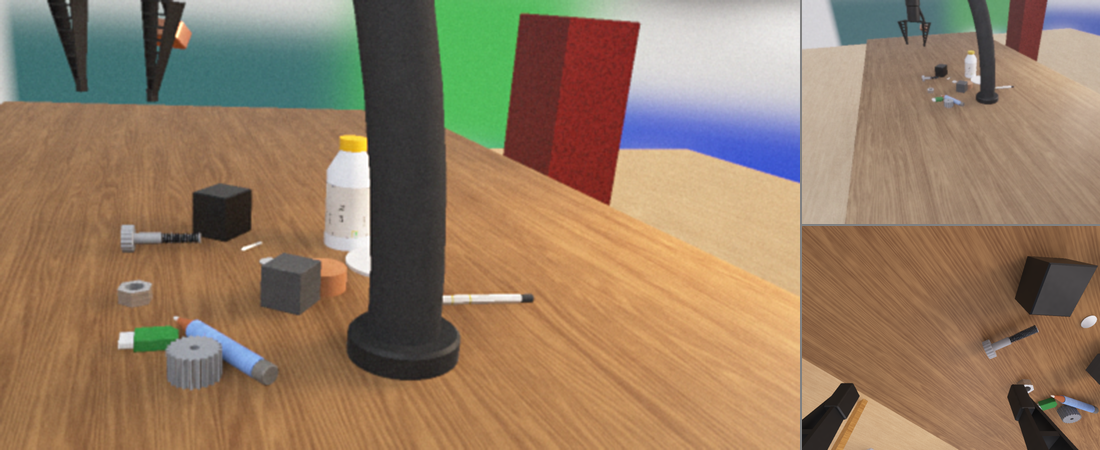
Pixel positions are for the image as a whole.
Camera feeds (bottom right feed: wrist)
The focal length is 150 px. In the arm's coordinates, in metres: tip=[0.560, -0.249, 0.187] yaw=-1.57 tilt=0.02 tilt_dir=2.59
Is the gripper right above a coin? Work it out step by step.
Coin: at (1088, 321)
Spot straight below the gripper: (945, 298)
Error right in the image ≈ 0.208 m
Error up in the image ≈ -0.030 m
Image right, in the arm's axes = (cos(yaw), sin(yaw)) = (cos(-1.57), sin(-1.57)) = (0.001, -1.000)
Image up, in the arm's axes = (-sin(yaw), cos(yaw)) = (1.000, 0.001)
Move = error right × image right + error up × image up = 0.208 × (0.001, -1.000) + (-0.030) × (1.000, 0.001) = (-0.030, -0.208) m
Goal = tip + move = (0.560, -0.249) + (-0.030, -0.208) = (0.530, -0.457) m
Distance to move = √((-0.030)² + (-0.208)²) = 0.210 m
Lined up (within 0.02 m)? 0.210 ≥ 0.02, so no
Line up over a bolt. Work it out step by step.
Bolt: at (1007, 341)
Spot straight below the gripper: (945, 298)
Error right in the image ≈ 0.091 m
Error up in the image ≈ -0.055 m
Image right, in the arm's axes = (cos(yaw), sin(yaw)) = (cos(-1.57), sin(-1.57)) = (0.001, -1.000)
Image up, in the arm's axes = (-sin(yaw), cos(yaw)) = (1.000, 0.001)
Move = error right × image right + error up × image up = 0.091 × (0.001, -1.000) + (-0.055) × (1.000, 0.001) = (-0.055, -0.091) m
Goal = tip + move = (0.560, -0.249) + (-0.055, -0.091) = (0.505, -0.340) m
Distance to move = √((-0.055)² + (-0.091)²) = 0.106 m
Lined up to begin with (within 0.02 m)? 0.106 ≥ 0.02, so no
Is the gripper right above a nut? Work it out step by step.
Nut: at (1026, 384)
Spot straight below the gripper: (945, 298)
Error right in the image ≈ 0.151 m
Error up in the image ≈ -0.157 m
Image right, in the arm's axes = (cos(yaw), sin(yaw)) = (cos(-1.57), sin(-1.57)) = (0.001, -1.000)
Image up, in the arm's axes = (-sin(yaw), cos(yaw)) = (1.000, 0.001)
Move = error right × image right + error up × image up = 0.151 × (0.001, -1.000) + (-0.157) × (1.000, 0.001) = (-0.157, -0.151) m
Goal = tip + move = (0.560, -0.249) + (-0.157, -0.151) = (0.403, -0.400) m
Distance to move = √((-0.157)² + (-0.151)²) = 0.218 m
Lined up (within 0.02 m)? 0.218 ≥ 0.02, so no
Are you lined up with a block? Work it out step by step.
Block: at (1053, 285)
Spot straight below the gripper: (945, 298)
Error right in the image ≈ 0.106 m
Error up in the image ≈ 0.033 m
Image right, in the arm's axes = (cos(yaw), sin(yaw)) = (cos(-1.57), sin(-1.57)) = (0.001, -1.000)
Image up, in the arm's axes = (-sin(yaw), cos(yaw)) = (1.000, 0.001)
Move = error right × image right + error up × image up = 0.106 × (0.001, -1.000) + 0.033 × (1.000, 0.001) = (0.033, -0.106) m
Goal = tip + move = (0.560, -0.249) + (0.033, -0.106) = (0.593, -0.355) m
Distance to move = √(0.033² + (-0.106)²) = 0.111 m
Lined up (within 0.02 m)? 0.111 ≥ 0.02, so no
